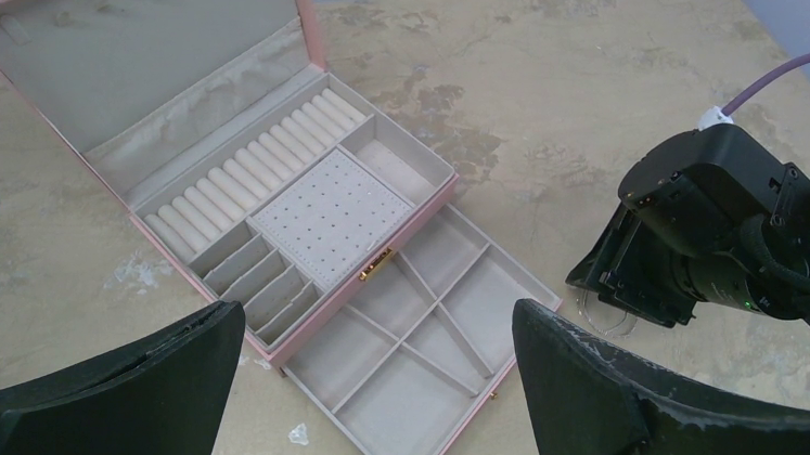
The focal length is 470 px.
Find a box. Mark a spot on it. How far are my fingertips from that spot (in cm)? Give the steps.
Where the fingertips would meet: at (376, 311), depth ≈ 14.8 cm
Box: at (283, 192), depth ≈ 40.5 cm
Forward = object depth - fingertip depth = 40.5 - 14.8 = 25.7 cm
Right of the fingertips ≈ -9.4 cm
Down from the fingertips ≈ -6.0 cm
Total distance = √(forward² + right² + down²) = √(25.7² + (-9.4)² + (-6.0)²) = 28.0 cm
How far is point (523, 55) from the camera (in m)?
0.615
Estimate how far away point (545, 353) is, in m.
0.116
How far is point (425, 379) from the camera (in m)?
0.417
